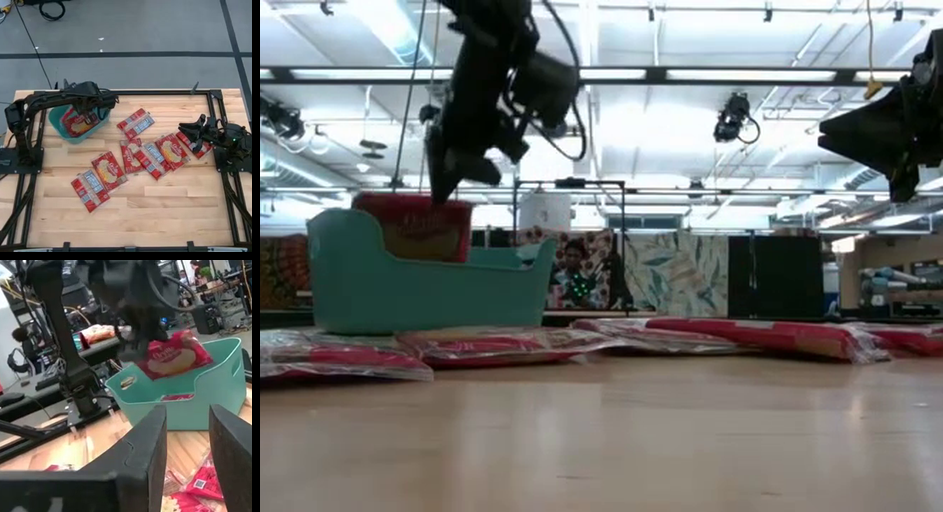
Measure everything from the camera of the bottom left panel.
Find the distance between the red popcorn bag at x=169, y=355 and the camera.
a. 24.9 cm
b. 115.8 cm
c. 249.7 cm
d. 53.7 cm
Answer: d. 53.7 cm
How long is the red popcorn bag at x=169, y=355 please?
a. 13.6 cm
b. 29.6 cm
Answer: a. 13.6 cm
